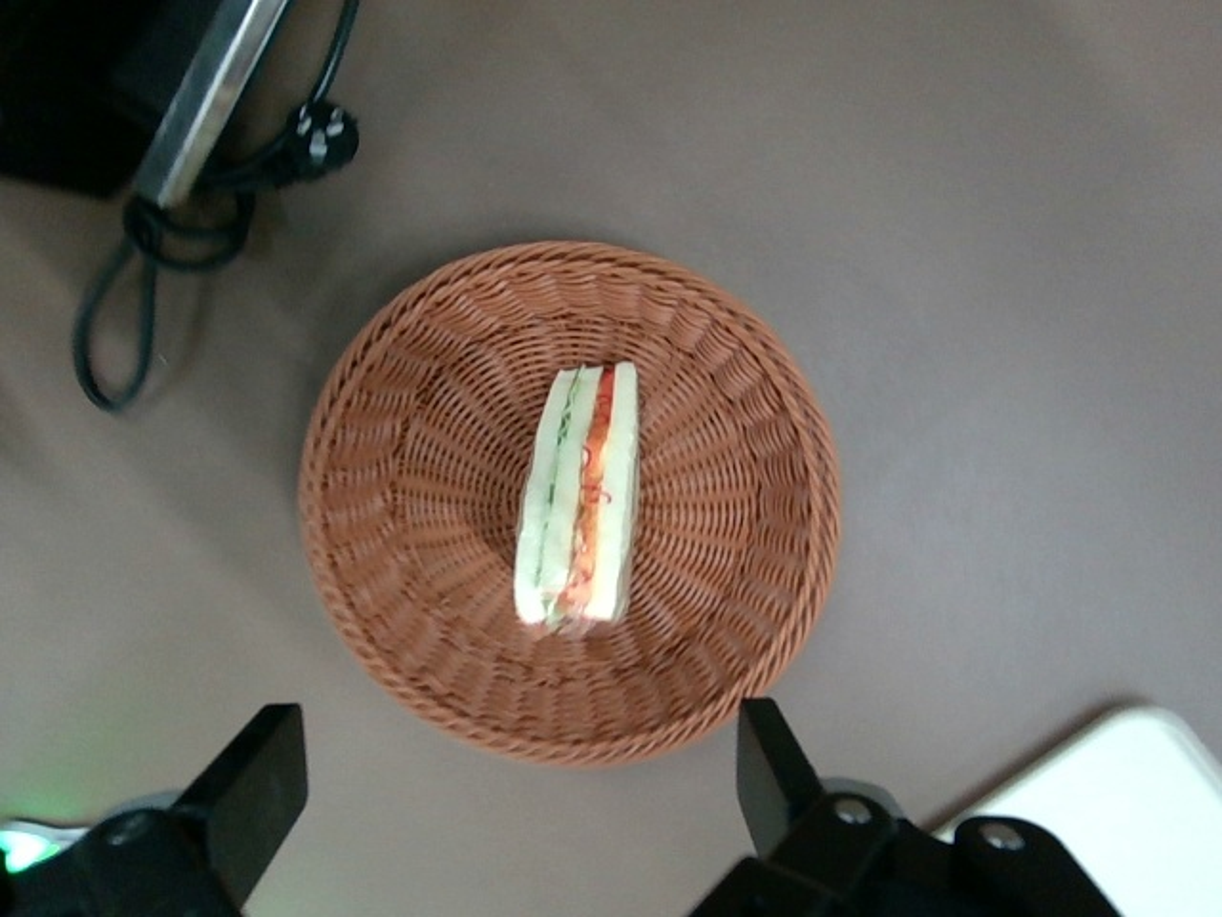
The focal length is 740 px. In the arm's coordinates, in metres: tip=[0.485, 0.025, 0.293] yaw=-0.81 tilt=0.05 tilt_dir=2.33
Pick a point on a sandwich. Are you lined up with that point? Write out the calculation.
Sandwich: pixel (575, 497)
Where the gripper would land: (607, 509)
Gap right in the picture ~ -0.016 m
Gap up in the picture ~ 0.005 m
Picture right, in the arm's axes = (cos(yaw), sin(yaw)) = (cos(-0.81), sin(-0.81)) = (0.689, -0.724)
Picture up, in the arm's axes = (-sin(yaw), cos(yaw)) = (0.724, 0.689)
Move = gap right * picture right + gap up * picture up = -0.016 * (0.689, -0.724) + 0.005 * (0.724, 0.689) = (-0.007, 0.015) m
Target = tip + move = (0.485, 0.025) + (-0.007, 0.015) = (0.478, 0.040) m
Distance to move = sqrt((-0.007)**2 + 0.015**2) = 0.017 m
Lined up (within 0.02 m)? 0.017 < 0.02, so yes
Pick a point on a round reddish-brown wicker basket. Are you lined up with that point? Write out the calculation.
Round reddish-brown wicker basket: pixel (411, 631)
Where the gripper would land: (607, 509)
Gap right in the picture ~ -0.124 m
Gap up in the picture ~ -0.091 m
Picture right, in the arm's axes = (cos(yaw), sin(yaw)) = (cos(-0.81), sin(-0.81)) = (0.689, -0.724)
Picture up, in the arm's axes = (-sin(yaw), cos(yaw)) = (0.724, 0.689)
Move = gap right * picture right + gap up * picture up = -0.124 * (0.689, -0.724) + (-0.091) * (0.724, 0.689) = (-0.151, 0.027) m
Target = tip + move = (0.485, 0.025) + (-0.151, 0.027) = (0.334, 0.052) m
Distance to move = sqrt((-0.151)**2 + 0.027**2) = 0.153 m
Lined up (within 0.02 m)? 0.153 >= 0.02, so no
